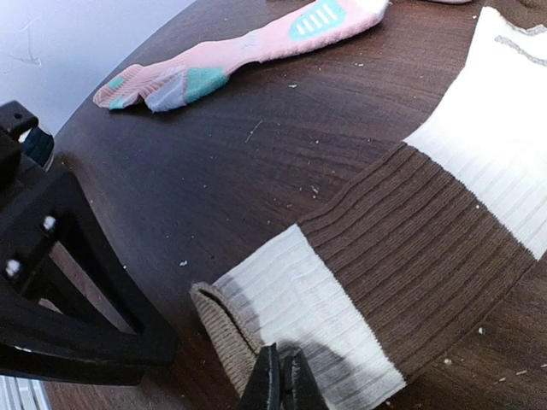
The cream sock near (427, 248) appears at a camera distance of 9.5 cm.
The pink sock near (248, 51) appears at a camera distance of 22.0 cm.
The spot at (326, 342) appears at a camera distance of 9.1 cm.
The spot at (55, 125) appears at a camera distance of 47.6 cm.
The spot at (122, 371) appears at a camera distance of 9.8 cm.
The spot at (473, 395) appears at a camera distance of 6.5 cm.
